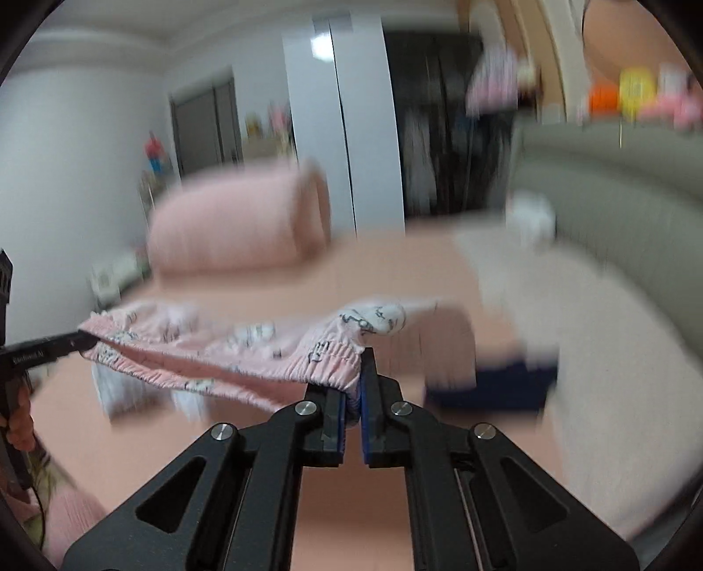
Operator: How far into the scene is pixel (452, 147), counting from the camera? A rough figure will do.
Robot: 181 centimetres
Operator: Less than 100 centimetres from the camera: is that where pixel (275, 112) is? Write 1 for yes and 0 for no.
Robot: 0
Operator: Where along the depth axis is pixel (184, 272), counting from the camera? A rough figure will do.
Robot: 103 centimetres
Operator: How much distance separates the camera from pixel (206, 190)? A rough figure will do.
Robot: 95 centimetres
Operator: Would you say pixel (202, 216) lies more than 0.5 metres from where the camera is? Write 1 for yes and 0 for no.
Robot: 1
